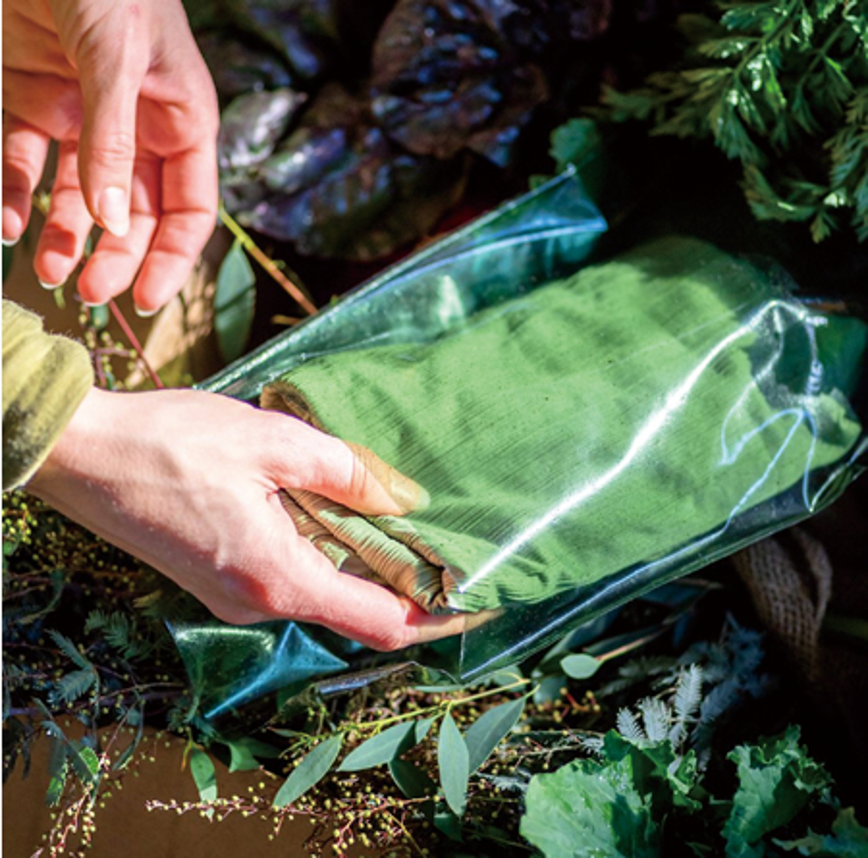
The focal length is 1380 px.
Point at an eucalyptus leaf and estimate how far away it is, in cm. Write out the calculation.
Pixel: (234, 303)
Endpoints: (230, 361), (238, 240)
Span in the image = sqrt((238 - 230)^2 + (361 - 240)^2) = 121 px
Real span: about 6.1 cm
Depth = focal length * real span / span in the image = 1380 * 6.1 / 121 = 69.6 cm
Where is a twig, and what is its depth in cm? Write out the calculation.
Pixel: (267, 263)
Endpoints: (220, 203), (313, 313)
Span in the image = sqrt((313 - 220)^2 + (313 - 203)^2) = 144 px
Real span: about 7.2 cm
Depth = focal length * real span / span in the image = 1380 * 7.2 / 144 = 69.0 cm
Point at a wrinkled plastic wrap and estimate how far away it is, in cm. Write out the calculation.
Pixel: (552, 430)
Endpoints: (176, 633), (865, 326)
Span in the image = sqrt((865 - 176)^2 + (633 - 326)^2) = 754 px
Real span: about 29.2 cm
Depth = focal length * real span / span in the image = 1380 * 29.2 / 754 = 53.4 cm
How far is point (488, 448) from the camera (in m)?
0.51
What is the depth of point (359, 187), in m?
0.71
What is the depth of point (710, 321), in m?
0.55
